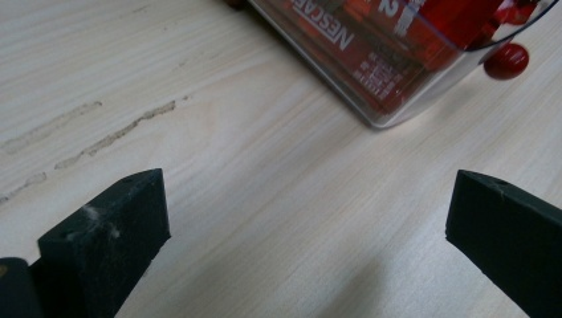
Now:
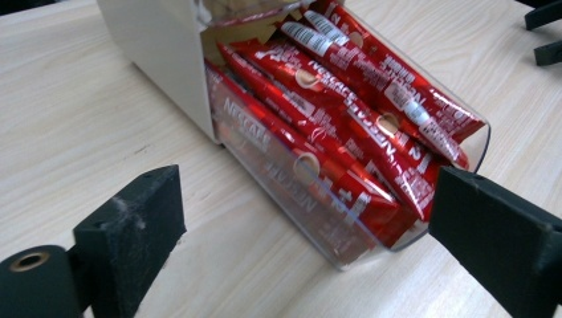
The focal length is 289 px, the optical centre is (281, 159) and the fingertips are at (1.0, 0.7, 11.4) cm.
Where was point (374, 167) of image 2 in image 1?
out of view
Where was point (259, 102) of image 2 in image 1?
out of view
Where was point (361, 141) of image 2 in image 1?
out of view
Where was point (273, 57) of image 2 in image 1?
out of view
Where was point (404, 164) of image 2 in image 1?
out of view
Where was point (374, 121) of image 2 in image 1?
out of view
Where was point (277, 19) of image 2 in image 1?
out of view
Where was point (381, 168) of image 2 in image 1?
out of view
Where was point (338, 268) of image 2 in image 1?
[376, 127]
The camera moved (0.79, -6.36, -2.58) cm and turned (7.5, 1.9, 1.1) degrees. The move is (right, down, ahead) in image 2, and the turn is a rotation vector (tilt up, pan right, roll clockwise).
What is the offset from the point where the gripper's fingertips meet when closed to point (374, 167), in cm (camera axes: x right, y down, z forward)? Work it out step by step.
In image 1: out of view, so can't triangulate
Depth ≈ 14.7 cm
Right of the camera = (x - centre x) × depth / focal length = (374 - 281) × 14.7 / 289 = 4.7 cm
Down from the camera = (y - centre y) × depth / focal length = (167 - 159) × 14.7 / 289 = 0.4 cm
From the fingertips = (right, down, depth) - fingertips = (4.7, 0.4, 14.7) - (1.0, 0.7, 11.4) = (3.7, -0.3, 3.3) cm
Between the fingers? no
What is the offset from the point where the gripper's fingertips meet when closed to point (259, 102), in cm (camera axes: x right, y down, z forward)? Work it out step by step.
In image 1: out of view, so can't triangulate
Depth ≈ 16.1 cm
Right of the camera = (x - centre x) × depth / focal length = (259 - 281) × 16.1 / 289 = -1.2 cm
Down from the camera = (y - centre y) × depth / focal length = (102 - 159) × 16.1 / 289 = -3.2 cm
From the fingertips = (right, down, depth) - fingertips = (-1.2, -3.2, 16.1) - (1.0, 0.7, 11.4) = (-2.2, -3.9, 4.7) cm
Between the fingers? no
